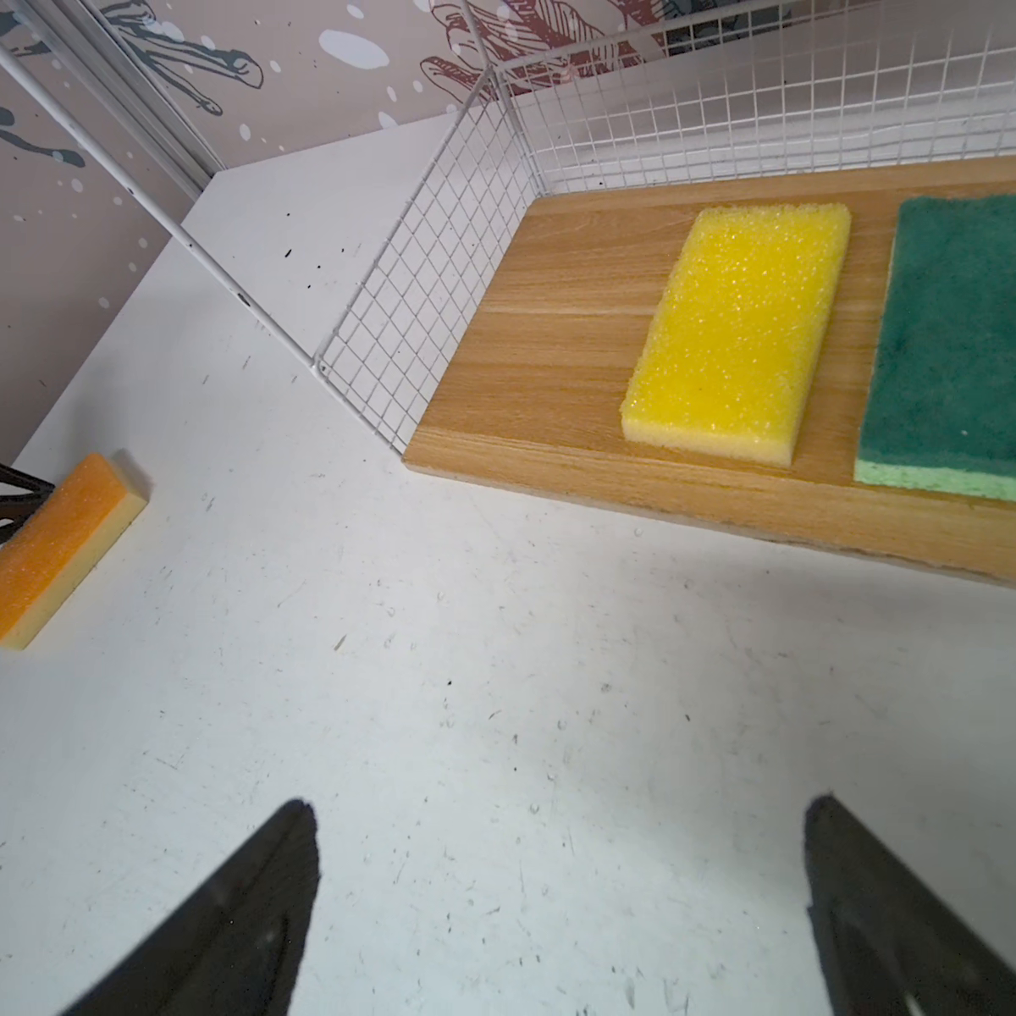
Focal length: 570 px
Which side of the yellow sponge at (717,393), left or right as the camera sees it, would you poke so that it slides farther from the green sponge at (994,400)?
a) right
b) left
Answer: a)
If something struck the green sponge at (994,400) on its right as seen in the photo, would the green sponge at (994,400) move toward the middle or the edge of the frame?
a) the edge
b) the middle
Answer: b)
